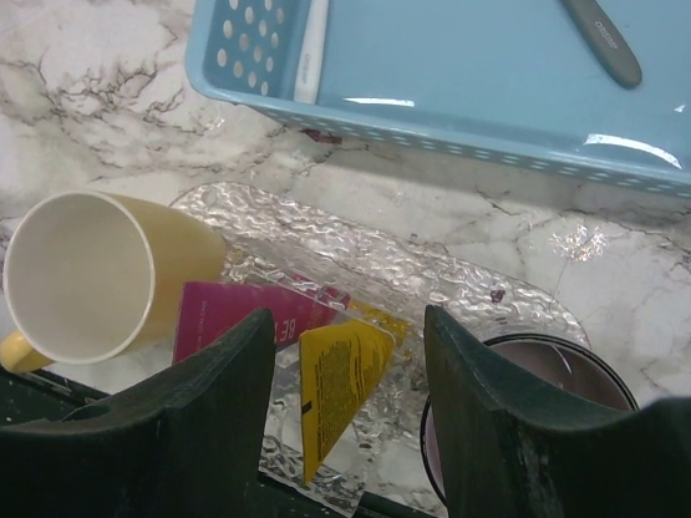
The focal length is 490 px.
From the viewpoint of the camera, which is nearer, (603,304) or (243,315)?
(243,315)

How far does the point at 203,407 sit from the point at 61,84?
35.6 cm

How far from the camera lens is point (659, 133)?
10.14 inches

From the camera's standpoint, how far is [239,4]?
25.2 centimetres

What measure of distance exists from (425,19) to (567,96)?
0.095 meters

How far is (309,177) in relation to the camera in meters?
0.310

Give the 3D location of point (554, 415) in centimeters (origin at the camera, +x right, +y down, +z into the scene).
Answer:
(2.9, 2.2, 6.6)

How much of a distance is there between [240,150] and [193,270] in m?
0.106

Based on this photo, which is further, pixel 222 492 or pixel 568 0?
pixel 568 0

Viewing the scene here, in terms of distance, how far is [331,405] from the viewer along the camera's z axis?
0.537 ft

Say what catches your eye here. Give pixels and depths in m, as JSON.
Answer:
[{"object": "grey toothbrush", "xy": [588, 15], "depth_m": 0.258}, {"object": "basket", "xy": [465, 140], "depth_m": 0.207}]

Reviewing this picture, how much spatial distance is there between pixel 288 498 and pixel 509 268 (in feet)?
0.671

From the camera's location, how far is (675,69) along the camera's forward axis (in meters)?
0.255

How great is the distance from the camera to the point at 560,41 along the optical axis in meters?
0.270

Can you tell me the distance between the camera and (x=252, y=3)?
26.2 centimetres

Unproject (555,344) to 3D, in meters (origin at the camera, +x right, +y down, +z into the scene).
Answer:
(0.085, 0.035, 0.193)

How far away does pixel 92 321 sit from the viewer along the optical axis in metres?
0.264

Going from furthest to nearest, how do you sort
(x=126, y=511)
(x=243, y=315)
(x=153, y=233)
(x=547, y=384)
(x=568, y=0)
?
(x=568, y=0), (x=153, y=233), (x=243, y=315), (x=547, y=384), (x=126, y=511)
